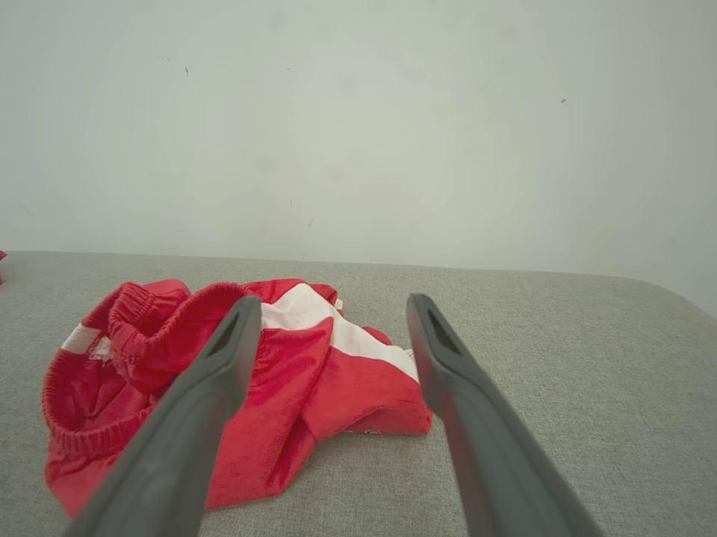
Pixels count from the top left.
1. need distance the spot at pixel 370,277 to the spot at pixel 650,177
[A] 95.3 cm [B] 47.9 cm
B
2. What's the distance from my viewpoint to the spot at pixel 650,177?
[A] 103.2 cm [B] 185.3 cm [C] 57.4 cm
C
3. the depth at the spot at pixel 370,277?
[A] 90.9 cm [B] 44.0 cm
B
4. Looking at this photo, what's the depth of the spot at pixel 354,321?
[A] 57.3 cm [B] 33.7 cm [C] 97.6 cm [D] 19.8 cm
B
5. Depth of the spot at pixel 713,315 from the viewer?
[A] 117.9 cm [B] 63.1 cm
B
6. Is the spot at pixel 667,160 nearer to the camera than the spot at pixel 386,492, or the other way round?
[A] the spot at pixel 386,492 [B] the spot at pixel 667,160
A
